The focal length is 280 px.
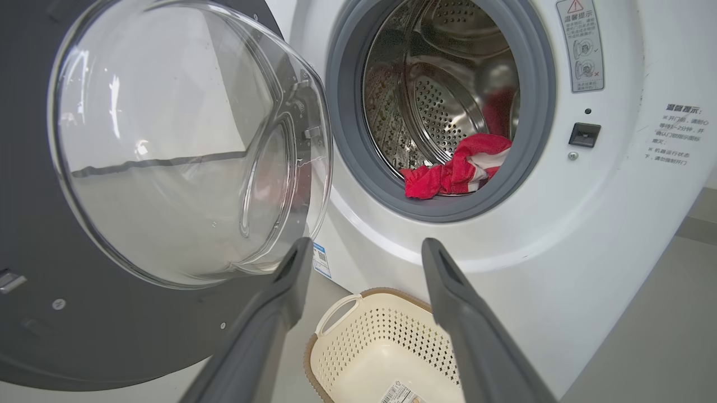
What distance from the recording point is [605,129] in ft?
0.782

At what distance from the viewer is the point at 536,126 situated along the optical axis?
27.2cm

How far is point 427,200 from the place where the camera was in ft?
1.510

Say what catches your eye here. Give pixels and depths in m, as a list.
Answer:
- clothes (459,167): 0.422 m

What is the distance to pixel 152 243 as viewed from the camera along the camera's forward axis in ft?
0.687

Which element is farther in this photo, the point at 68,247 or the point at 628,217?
the point at 628,217

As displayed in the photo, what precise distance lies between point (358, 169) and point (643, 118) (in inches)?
14.13

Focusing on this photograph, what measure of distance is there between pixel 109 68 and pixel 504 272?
1.442 ft

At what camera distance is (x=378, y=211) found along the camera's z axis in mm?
494

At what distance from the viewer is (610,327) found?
291 mm

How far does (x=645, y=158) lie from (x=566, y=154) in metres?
0.062

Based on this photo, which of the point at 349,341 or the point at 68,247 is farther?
the point at 349,341

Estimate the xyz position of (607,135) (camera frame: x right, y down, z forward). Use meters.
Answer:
(0.230, -0.060, 0.239)

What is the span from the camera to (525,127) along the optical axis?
0.278m

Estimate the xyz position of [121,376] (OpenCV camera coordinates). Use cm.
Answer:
(-18.0, 13.5, 20.0)

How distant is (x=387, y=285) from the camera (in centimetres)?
54.4

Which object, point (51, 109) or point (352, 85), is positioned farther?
point (352, 85)
